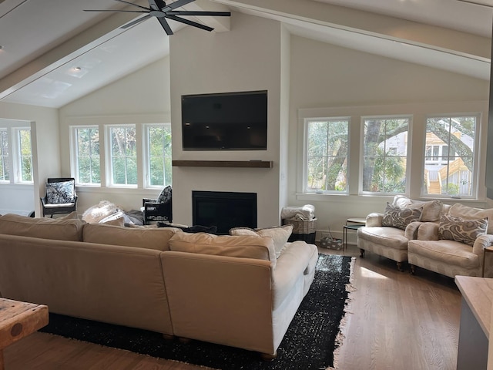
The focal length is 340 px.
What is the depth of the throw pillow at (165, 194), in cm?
609.4
